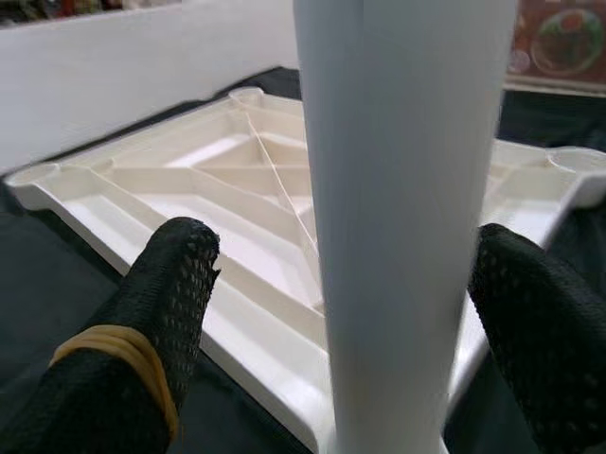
farthest of point <563, 307> and point <263, 325>: Point <263, 325>.
depth to point <394, 261>: 0.074m.
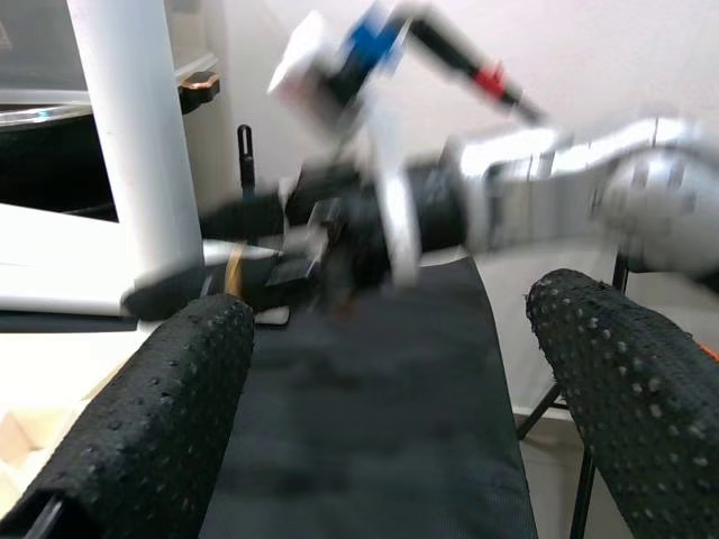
farthest of point <293, 422> and point <329, 241>: Point <293, 422>.
depth to point <197, 476>: 0.070m.
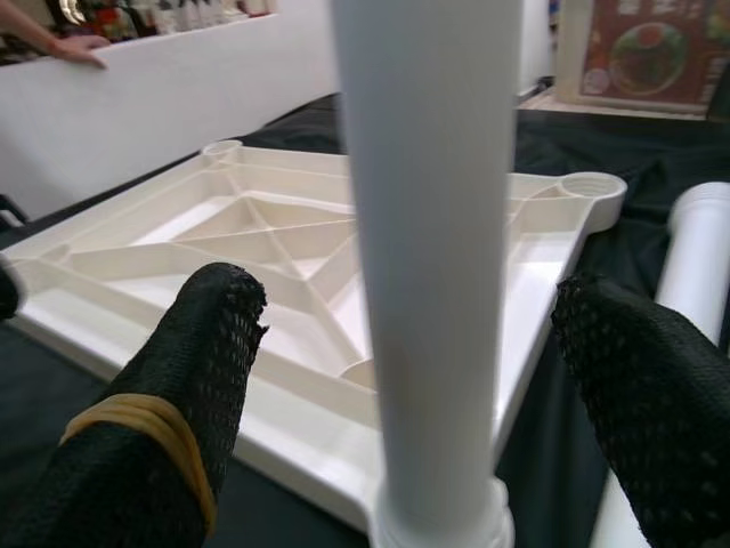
farthest of point <58, 343> and point <407, 464>: Point <58, 343>.
depth to point <148, 426>: 0.056m.
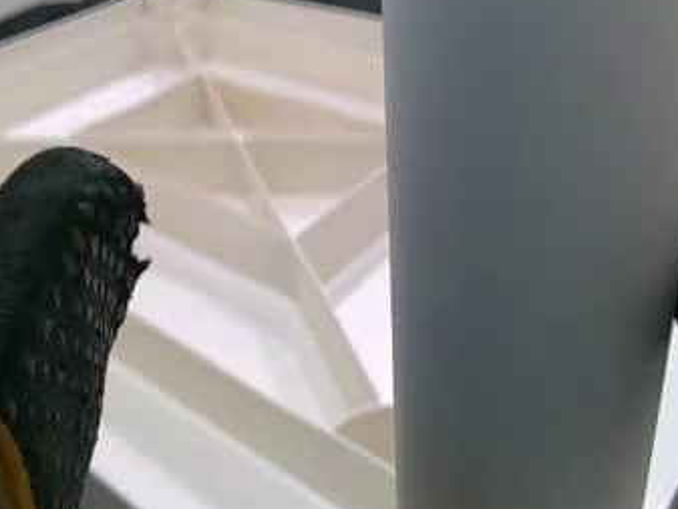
depth to point <670, 180>: 0.078m.
